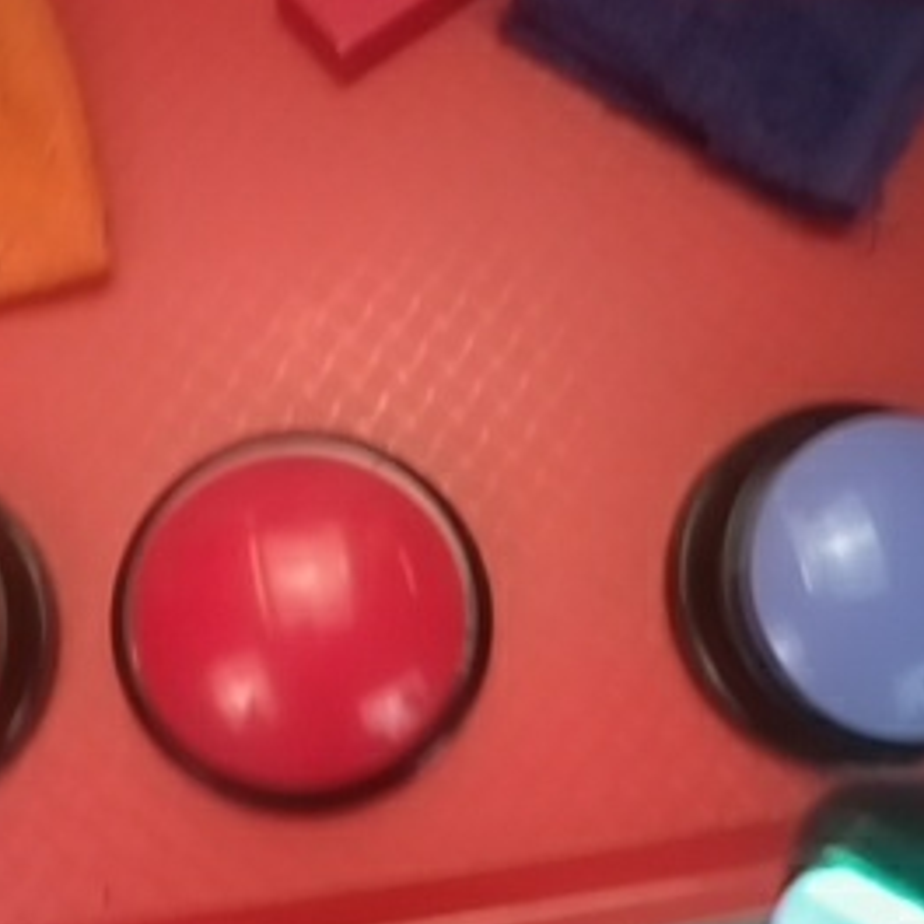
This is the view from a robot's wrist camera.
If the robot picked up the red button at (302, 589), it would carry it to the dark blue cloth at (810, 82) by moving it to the right in the frame.
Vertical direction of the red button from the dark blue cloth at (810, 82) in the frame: down
